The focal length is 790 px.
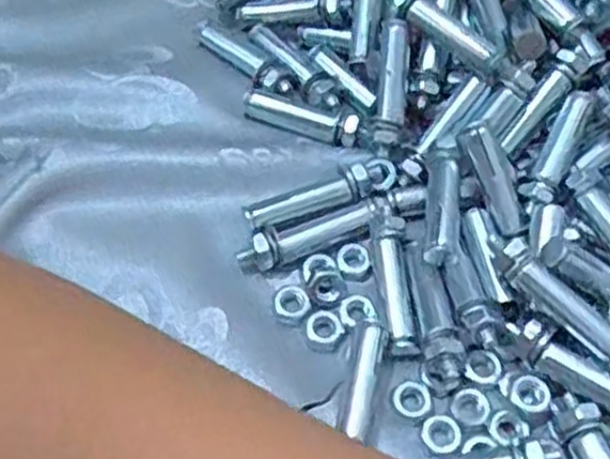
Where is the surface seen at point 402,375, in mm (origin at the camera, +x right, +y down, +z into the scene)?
(33, 49, 273)

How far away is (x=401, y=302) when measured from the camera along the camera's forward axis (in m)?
0.284

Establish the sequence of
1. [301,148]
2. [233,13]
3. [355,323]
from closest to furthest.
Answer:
[355,323] < [301,148] < [233,13]

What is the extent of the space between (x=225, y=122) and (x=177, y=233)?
0.055 m

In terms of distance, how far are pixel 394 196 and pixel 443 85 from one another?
0.171 feet

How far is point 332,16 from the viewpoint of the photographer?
0.345 m

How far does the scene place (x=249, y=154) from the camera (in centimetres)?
31.6

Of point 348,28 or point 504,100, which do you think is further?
point 348,28

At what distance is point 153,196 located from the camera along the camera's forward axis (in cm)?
30.7

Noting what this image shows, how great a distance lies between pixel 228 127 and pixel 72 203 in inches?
2.77

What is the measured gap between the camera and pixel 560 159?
1.002 feet

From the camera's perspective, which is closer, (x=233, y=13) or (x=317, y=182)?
(x=317, y=182)

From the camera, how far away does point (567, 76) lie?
0.316 meters

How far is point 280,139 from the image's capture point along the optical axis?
32.2 cm

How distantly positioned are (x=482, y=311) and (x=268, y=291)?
0.075m

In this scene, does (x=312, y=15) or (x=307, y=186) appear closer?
(x=307, y=186)

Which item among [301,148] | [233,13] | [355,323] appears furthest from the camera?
[233,13]

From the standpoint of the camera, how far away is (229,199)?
1.010 feet

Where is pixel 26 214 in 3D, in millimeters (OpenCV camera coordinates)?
(-108, -6, 303)

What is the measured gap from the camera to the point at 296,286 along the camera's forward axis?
0.290 metres

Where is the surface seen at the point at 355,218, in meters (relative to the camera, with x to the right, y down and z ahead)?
(0.019, -0.004, 0.302)

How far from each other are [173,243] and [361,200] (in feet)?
0.242

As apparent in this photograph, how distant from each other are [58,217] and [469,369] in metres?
0.162
